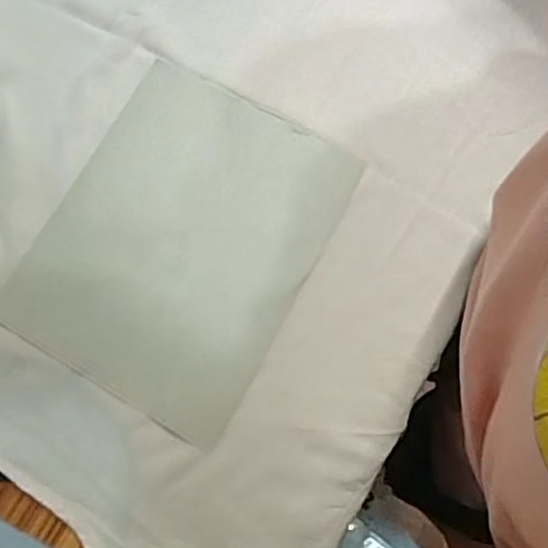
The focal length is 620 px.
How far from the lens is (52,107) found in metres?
0.497

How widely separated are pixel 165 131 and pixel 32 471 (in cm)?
27.8

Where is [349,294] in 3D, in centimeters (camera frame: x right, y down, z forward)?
(5.7, 1.4, 48.7)

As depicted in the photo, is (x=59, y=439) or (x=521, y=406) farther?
(x=59, y=439)

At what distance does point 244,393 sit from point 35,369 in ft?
0.520

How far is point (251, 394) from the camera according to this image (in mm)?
464

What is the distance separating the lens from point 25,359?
0.462 meters

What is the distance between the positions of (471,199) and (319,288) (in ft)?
0.467

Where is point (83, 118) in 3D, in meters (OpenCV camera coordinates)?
(-0.161, -0.131, 0.498)

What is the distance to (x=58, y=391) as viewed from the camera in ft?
1.504

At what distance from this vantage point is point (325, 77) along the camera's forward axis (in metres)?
0.518

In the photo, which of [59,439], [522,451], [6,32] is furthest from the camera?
[6,32]

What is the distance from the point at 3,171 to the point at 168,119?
14.2 centimetres

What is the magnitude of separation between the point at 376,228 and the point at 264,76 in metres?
0.160

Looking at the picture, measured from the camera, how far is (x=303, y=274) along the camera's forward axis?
490mm

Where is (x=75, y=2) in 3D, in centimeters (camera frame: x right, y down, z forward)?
(-17.8, -24.3, 51.9)

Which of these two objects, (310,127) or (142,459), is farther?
(310,127)

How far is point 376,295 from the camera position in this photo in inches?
19.14

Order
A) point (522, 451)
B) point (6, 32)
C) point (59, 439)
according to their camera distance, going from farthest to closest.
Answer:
1. point (6, 32)
2. point (59, 439)
3. point (522, 451)

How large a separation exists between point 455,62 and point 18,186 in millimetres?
384

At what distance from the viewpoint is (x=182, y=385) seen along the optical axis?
46.2 cm

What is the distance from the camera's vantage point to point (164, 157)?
0.496 m

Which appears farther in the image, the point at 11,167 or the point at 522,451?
the point at 11,167
